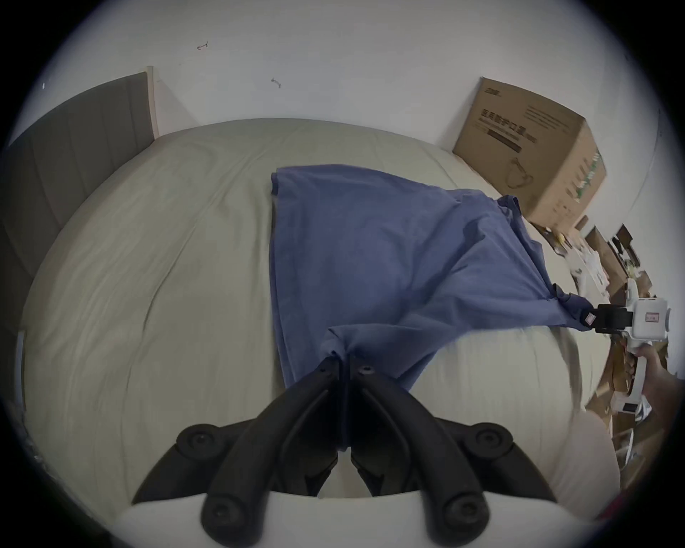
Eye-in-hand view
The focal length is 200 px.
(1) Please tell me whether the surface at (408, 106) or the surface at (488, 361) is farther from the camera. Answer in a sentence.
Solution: Comparing the surface at (488, 361) and the surface at (408, 106), the more distant object is the surface at (408, 106).
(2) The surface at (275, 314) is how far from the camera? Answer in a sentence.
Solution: The surface at (275, 314) sits 6.5 inches from the camera.
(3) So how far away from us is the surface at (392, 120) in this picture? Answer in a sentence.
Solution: The surface at (392, 120) is at a depth of 29.4 inches.
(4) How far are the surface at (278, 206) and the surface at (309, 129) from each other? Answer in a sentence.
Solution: In the real scene, the surface at (278, 206) and the surface at (309, 129) are separated by 20.1 inches, point to point.
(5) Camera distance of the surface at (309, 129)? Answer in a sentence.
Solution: The scene depth at the surface at (309, 129) is 22.0 inches.
